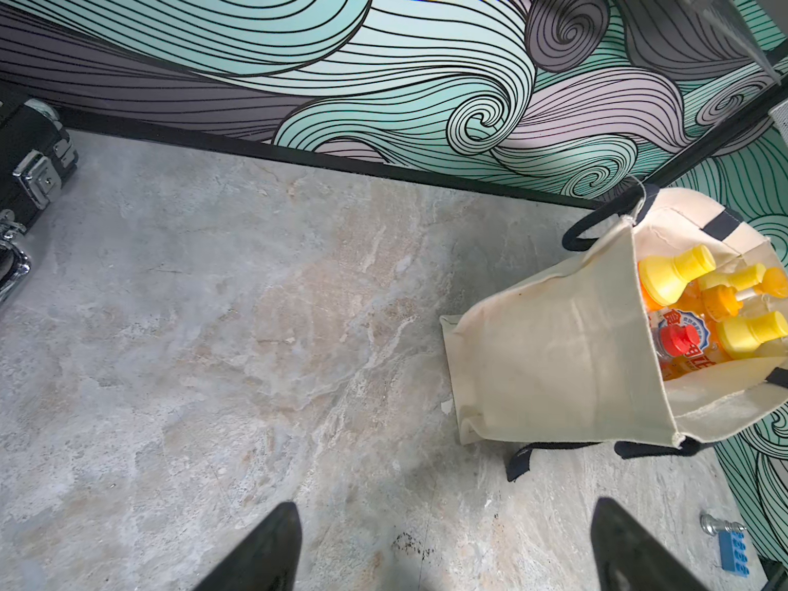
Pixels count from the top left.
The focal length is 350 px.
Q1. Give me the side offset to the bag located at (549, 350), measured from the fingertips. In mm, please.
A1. right by 90mm

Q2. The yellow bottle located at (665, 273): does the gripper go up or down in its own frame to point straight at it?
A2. down

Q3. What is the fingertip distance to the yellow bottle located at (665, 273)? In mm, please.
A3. approximately 368mm

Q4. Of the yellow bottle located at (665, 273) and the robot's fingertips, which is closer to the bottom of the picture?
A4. the robot's fingertips

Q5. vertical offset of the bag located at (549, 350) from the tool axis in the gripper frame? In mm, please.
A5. down by 71mm

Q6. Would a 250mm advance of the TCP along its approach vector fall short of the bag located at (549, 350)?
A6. no

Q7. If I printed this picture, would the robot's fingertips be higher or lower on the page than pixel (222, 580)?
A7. higher

